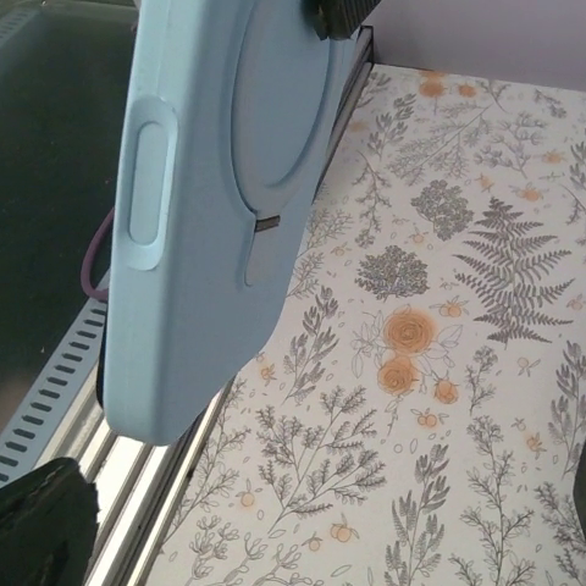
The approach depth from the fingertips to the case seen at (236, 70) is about 1.9 centimeters.
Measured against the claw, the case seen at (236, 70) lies left.
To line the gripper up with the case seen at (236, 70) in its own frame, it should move 1.8 centimeters left and 6.9 centimeters up.
